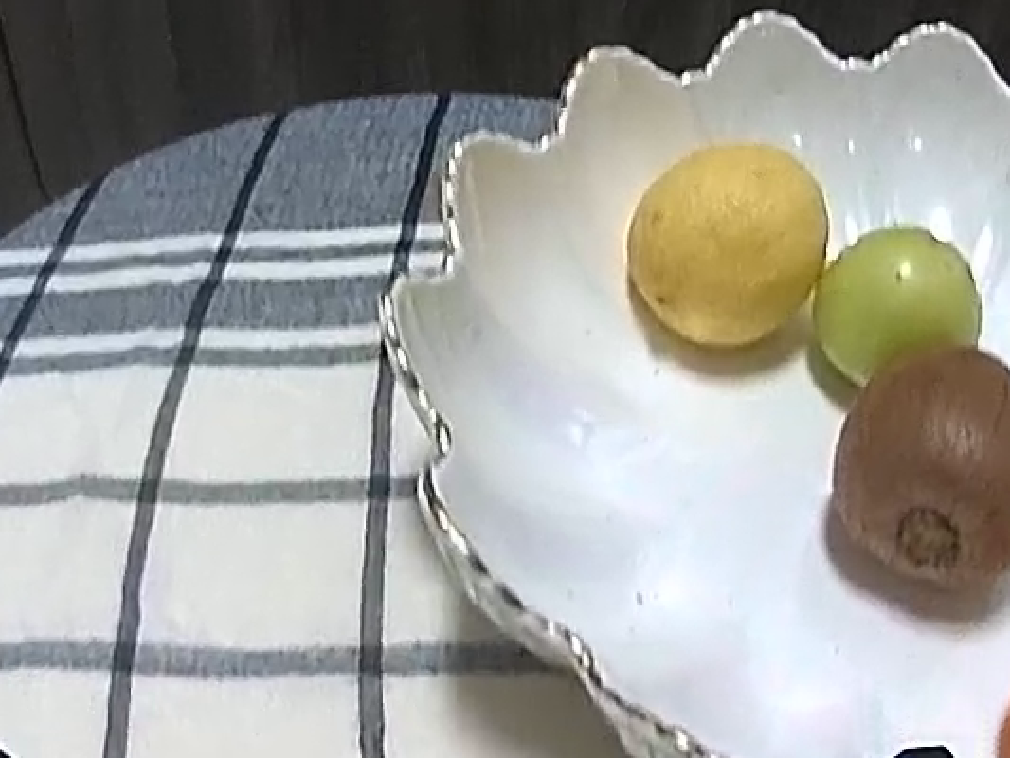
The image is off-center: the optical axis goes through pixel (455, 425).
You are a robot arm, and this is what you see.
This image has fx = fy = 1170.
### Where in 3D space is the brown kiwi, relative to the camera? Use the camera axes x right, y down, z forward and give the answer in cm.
(11.1, 0.5, 24.6)

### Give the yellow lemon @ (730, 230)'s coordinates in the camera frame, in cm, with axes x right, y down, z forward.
(7.4, -5.7, 29.9)

